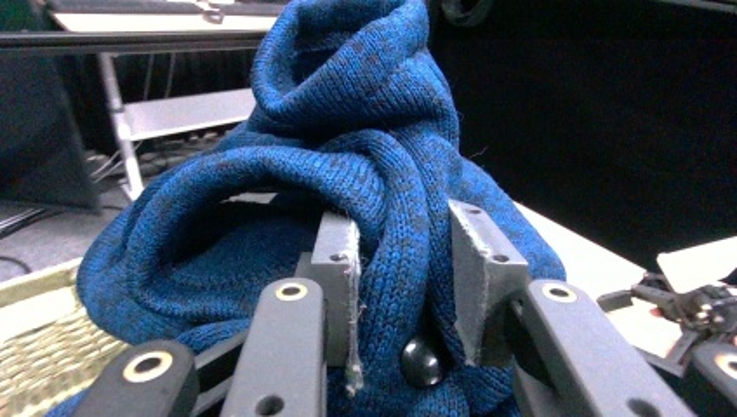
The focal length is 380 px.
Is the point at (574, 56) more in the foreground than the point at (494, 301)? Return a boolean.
false
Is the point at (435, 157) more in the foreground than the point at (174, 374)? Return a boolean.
false
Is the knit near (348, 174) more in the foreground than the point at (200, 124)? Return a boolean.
true
